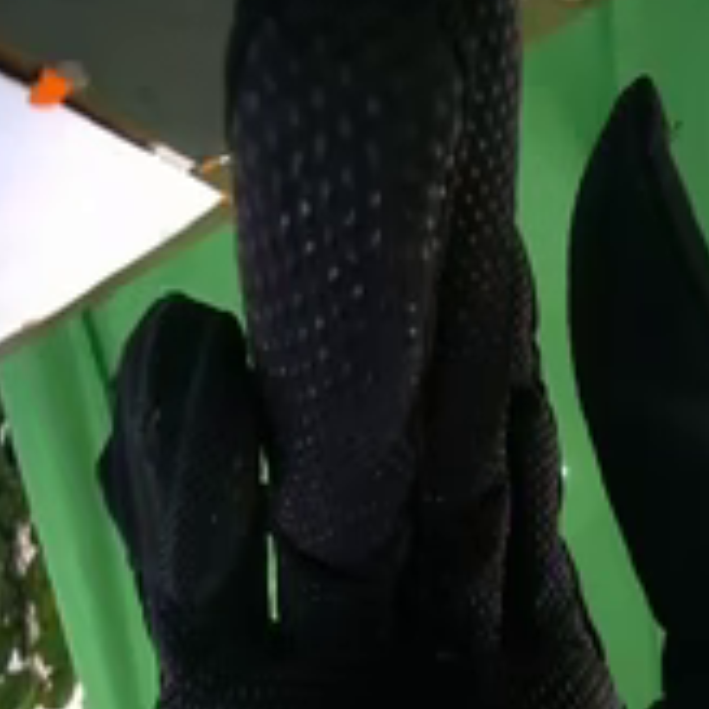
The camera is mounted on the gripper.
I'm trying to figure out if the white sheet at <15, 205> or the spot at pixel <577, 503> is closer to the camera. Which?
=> Between the spot at pixel <577, 503> and the white sheet at <15, 205>, the nearer to the camera turns out to be the white sheet at <15, 205>.
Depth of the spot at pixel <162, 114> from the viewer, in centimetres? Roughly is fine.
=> From the viewpoint of this photo, the spot at pixel <162, 114> is 20 centimetres away.
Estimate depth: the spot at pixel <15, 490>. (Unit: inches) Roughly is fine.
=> From the viewpoint of this photo, the spot at pixel <15, 490> is 105 inches away.
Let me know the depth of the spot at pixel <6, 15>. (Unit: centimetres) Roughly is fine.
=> The distance between the lens and the spot at pixel <6, 15> is 13 centimetres.
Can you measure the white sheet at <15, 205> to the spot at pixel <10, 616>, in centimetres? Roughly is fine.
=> Measured point to point, the white sheet at <15, 205> and the spot at pixel <10, 616> are 314 centimetres apart.
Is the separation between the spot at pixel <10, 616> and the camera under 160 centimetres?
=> No.
